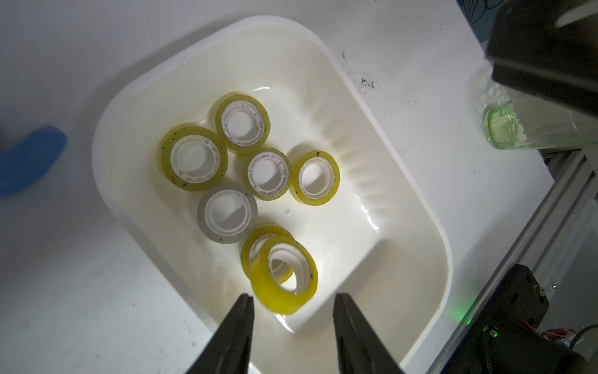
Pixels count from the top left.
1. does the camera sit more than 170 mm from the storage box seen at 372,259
Yep
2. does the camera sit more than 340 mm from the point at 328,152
Nope
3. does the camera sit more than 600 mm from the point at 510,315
Nope
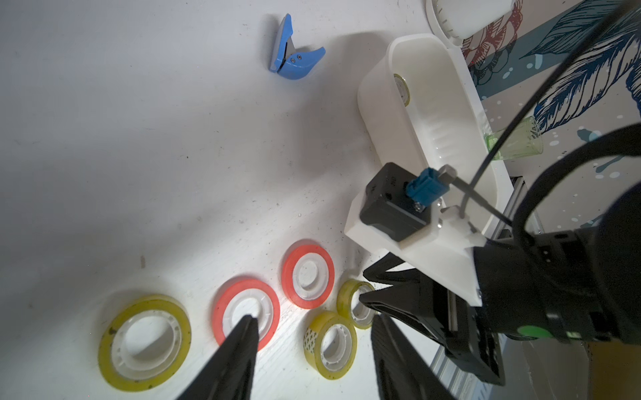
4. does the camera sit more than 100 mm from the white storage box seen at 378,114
Yep
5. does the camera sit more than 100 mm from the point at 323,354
Yep
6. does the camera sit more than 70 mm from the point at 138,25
Yep
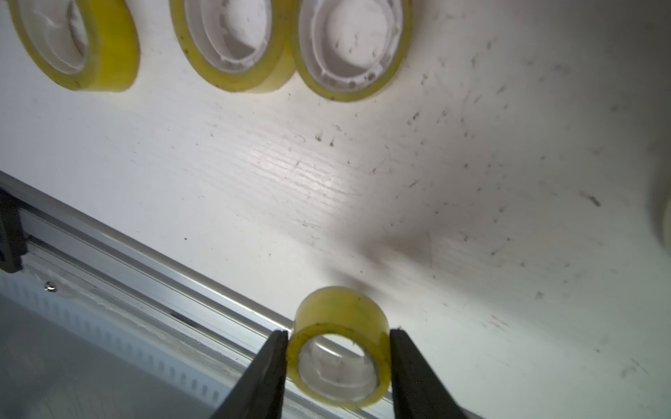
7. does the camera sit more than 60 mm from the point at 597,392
Yep
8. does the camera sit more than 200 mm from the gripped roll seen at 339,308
Nope
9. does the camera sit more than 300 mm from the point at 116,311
Nope
